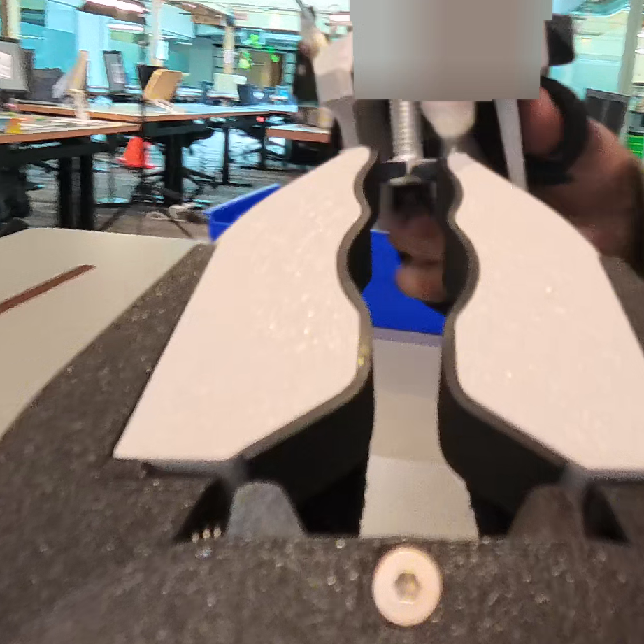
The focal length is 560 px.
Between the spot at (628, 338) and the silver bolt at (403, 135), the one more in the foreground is the spot at (628, 338).
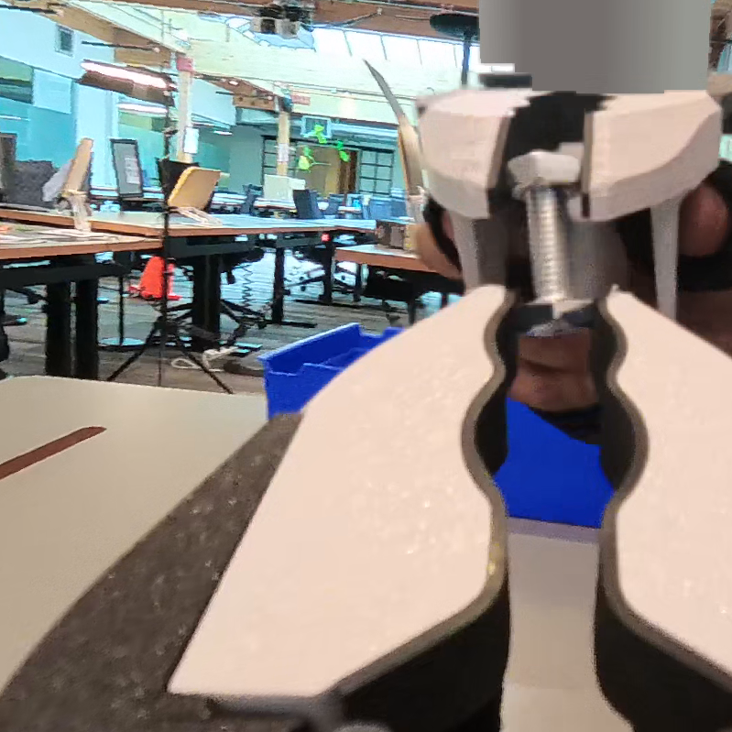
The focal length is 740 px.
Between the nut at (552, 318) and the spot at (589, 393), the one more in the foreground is the nut at (552, 318).
